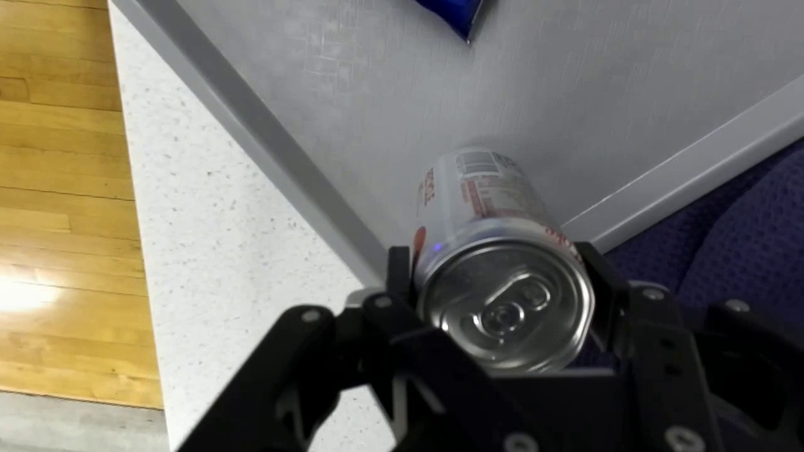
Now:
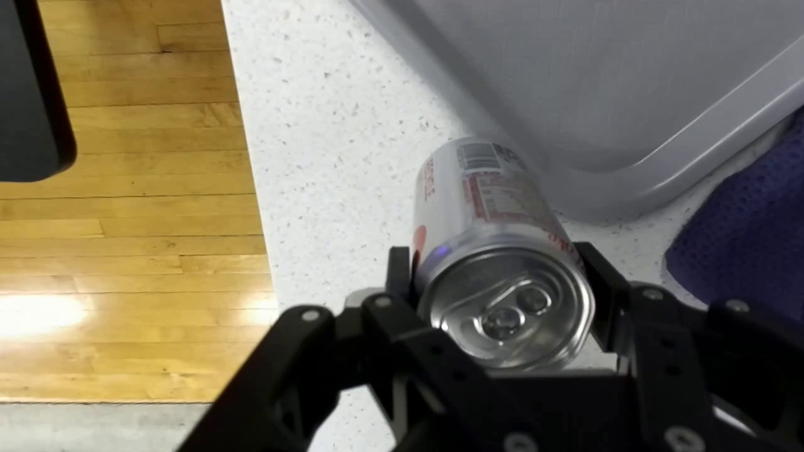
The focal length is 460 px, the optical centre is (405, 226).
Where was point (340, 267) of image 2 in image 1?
[206, 328]
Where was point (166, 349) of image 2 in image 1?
[117, 350]
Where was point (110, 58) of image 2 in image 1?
[100, 64]
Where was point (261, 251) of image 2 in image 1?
hidden
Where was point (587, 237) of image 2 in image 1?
hidden
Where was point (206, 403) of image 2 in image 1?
[150, 408]
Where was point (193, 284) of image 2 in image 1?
hidden
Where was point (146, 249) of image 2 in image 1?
[110, 250]
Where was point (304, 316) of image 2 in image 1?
on the gripper
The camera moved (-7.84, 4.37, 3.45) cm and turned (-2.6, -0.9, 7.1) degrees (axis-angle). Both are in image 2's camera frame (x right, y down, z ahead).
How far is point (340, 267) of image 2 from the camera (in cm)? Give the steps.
Same point in image 1: (206, 328)
Lens distortion: small
Corrected for the turn = (206, 328) rotated by (2.6, 0.9, -7.1) degrees = (229, 329)
Disparity in x = 229 − 340 = -111 px
Pixels from centre = 229 − 405 = -176 px
Depth = (focal length × move right − pixels from centre × move ahead) / disparity = (460 × (-7.84) − (-176) × 3.45) / (-111) = (-3606.4 − (-607.2)) / (-111) = -2999.2 / (-111) = 27.0 cm
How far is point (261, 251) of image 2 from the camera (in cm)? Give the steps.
Same point in image 1: hidden, so can't triangulate
Depth ≈ 125.3 cm
